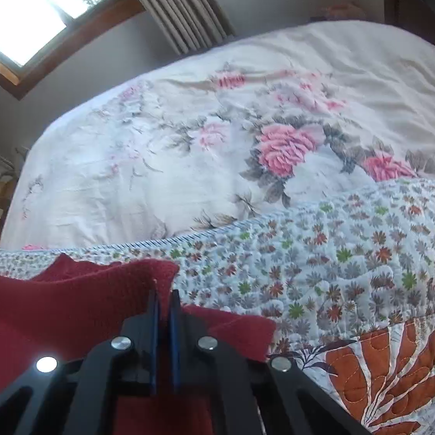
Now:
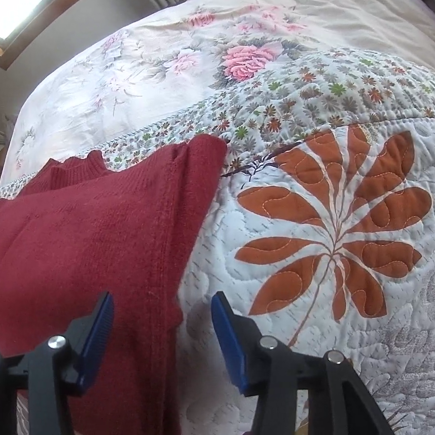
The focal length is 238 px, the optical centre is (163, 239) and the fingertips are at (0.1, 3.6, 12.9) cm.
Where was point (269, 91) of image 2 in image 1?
[337, 262]
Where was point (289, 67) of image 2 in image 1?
[360, 219]
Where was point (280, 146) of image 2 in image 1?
[334, 339]
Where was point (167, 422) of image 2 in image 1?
out of view
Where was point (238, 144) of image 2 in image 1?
[290, 323]
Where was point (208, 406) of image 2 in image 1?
out of view
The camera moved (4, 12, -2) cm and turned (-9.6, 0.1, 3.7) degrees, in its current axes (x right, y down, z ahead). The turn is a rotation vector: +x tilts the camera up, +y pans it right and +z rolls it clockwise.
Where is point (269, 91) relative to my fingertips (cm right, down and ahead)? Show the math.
In image 1: (337, 262)
Lens distortion: too large to triangulate
Depth by eye ≈ 17.1 cm
Right of the camera ≈ 9.8 cm
Down from the camera ≈ -13.7 cm
Offset = (right, down, depth) − fingertips = (9.8, -13.7, 17.1) − (0.1, 3.6, 12.9) = (9.7, -17.3, 4.2) cm
Between the fingers? no
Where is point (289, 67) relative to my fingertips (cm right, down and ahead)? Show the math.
In image 1: (360, 219)
Lens distortion: too large to triangulate
Depth by eye ≈ 16.4 cm
Right of the camera ≈ 12.6 cm
Down from the camera ≈ -17.1 cm
Offset = (right, down, depth) − fingertips = (12.6, -17.1, 16.4) − (0.1, 3.6, 12.9) = (12.5, -20.7, 3.5) cm
Between the fingers? no
